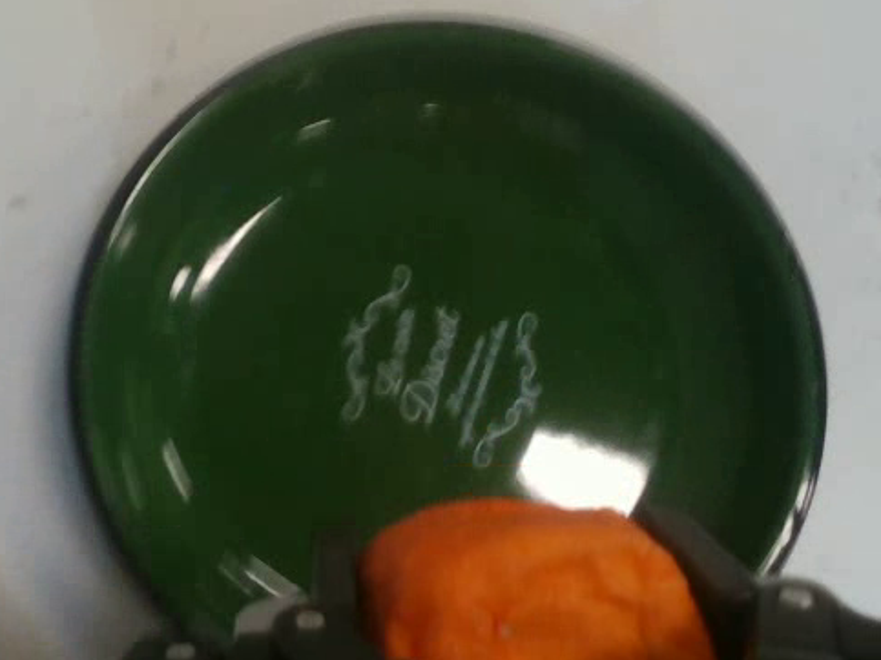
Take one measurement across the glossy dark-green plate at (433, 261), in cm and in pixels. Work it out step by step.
Real span ≈ 21.9 cm
Opposite edges: (72, 354), (800, 269)
Apparent span = √((800 - 72)² + (354 - 269)²) = 733 px
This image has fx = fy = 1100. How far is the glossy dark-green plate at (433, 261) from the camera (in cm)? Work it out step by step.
Distance = focal length · real span / apparent span = 1100 · 21.9 / 733 = 32.9 cm
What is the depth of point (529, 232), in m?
0.361
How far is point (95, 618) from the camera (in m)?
0.340
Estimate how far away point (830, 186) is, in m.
0.367
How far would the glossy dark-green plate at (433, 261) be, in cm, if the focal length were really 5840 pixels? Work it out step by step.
Distance = focal length · real span / apparent span = 5840 · 21.9 / 733 = 174.5 cm
